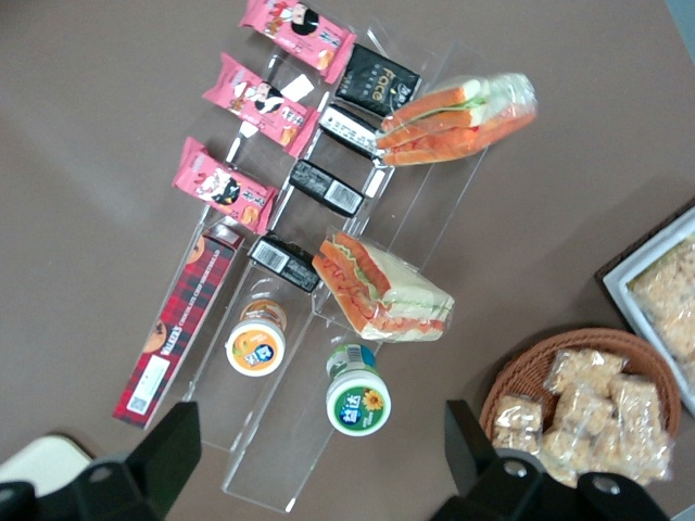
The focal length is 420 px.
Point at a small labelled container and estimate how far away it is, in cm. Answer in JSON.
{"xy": [358, 401], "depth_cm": 35.3}
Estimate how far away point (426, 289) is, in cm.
35.8
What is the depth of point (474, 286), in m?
0.589
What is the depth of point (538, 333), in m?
0.613
